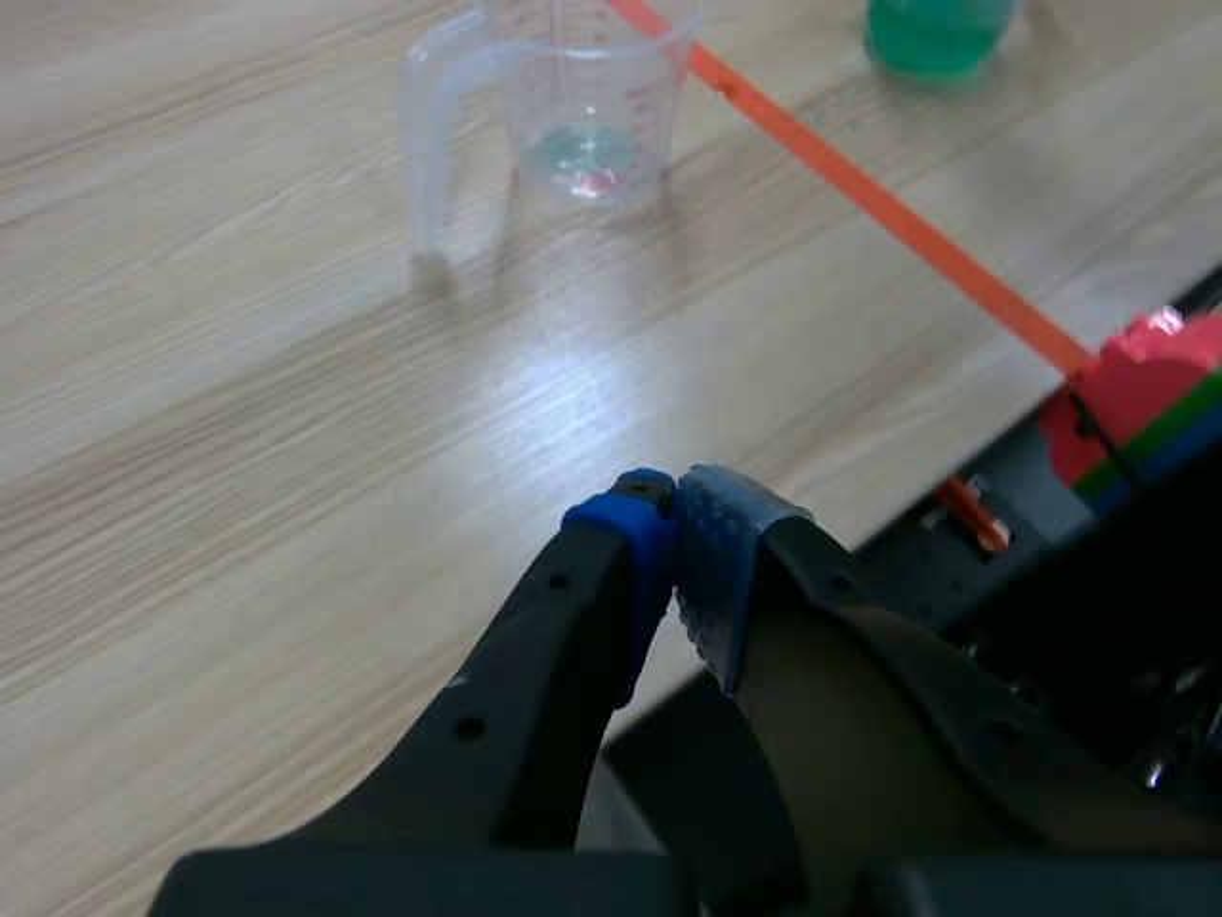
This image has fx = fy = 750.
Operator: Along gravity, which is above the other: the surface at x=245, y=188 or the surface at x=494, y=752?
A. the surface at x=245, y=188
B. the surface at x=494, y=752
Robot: B
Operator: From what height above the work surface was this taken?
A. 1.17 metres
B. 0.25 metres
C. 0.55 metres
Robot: B
